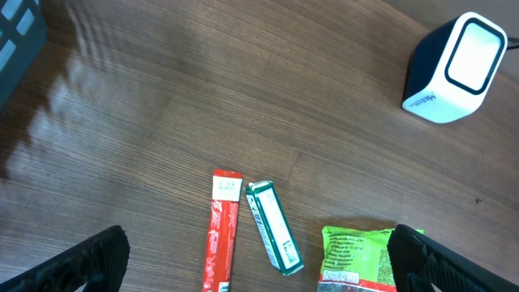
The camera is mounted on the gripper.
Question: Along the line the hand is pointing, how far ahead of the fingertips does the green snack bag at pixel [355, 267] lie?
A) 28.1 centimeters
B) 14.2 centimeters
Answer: B) 14.2 centimeters

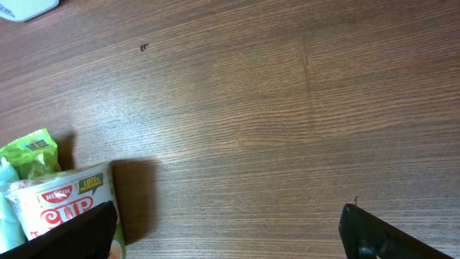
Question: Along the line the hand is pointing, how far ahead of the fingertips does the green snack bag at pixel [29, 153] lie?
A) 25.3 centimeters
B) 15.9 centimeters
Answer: B) 15.9 centimeters

